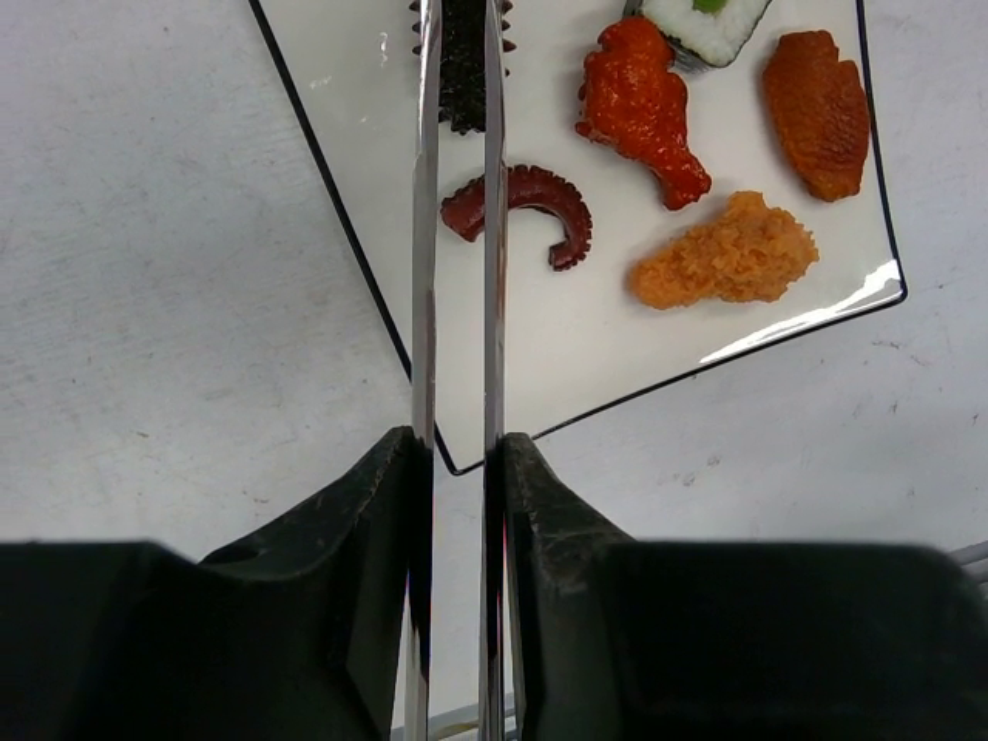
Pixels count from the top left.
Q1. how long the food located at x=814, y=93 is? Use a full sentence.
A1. The span of the food located at x=814, y=93 along its longest direction is 0.066 m.

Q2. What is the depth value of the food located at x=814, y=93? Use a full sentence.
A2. The food located at x=814, y=93 sits 0.229 m from the camera.

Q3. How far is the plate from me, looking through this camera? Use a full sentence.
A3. Looking through the camera, the plate is about 0.266 m away.

